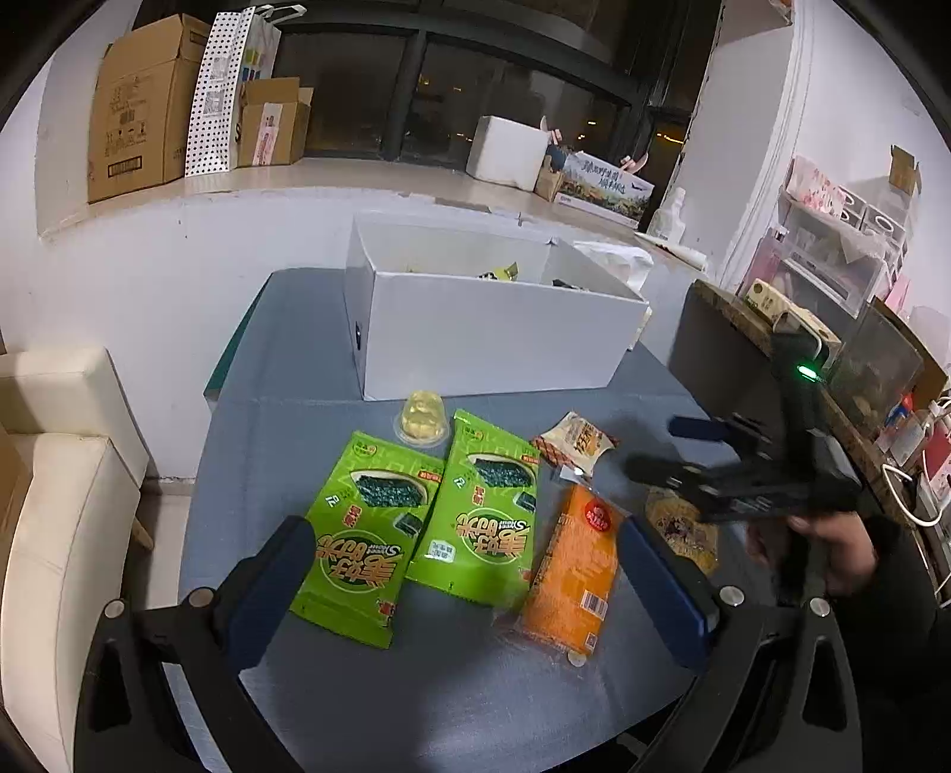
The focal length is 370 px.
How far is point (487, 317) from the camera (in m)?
0.29
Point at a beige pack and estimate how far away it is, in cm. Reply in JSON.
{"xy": [575, 443], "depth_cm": 30.7}
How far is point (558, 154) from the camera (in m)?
0.73
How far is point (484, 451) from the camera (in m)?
0.28
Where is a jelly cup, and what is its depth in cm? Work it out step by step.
Position in the image: (421, 420)
Edge pixels: (398, 417), (448, 422)
Apparent size = √((448 − 398)² + (422 − 417)²) = 50 px
Actual size ≈ 4.0 cm
Distance = focal length × actual size ÷ apparent size = 370 × 4.0 ÷ 50 = 29.6 cm
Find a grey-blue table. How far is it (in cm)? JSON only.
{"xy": [446, 684], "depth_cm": 16.0}
